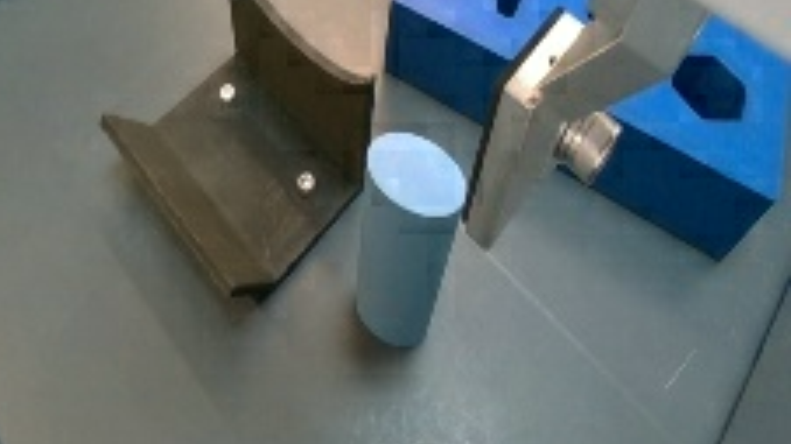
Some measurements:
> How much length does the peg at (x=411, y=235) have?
100 millimeters
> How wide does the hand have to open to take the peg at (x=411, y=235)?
40 millimeters
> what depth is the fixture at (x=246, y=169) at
339 millimeters
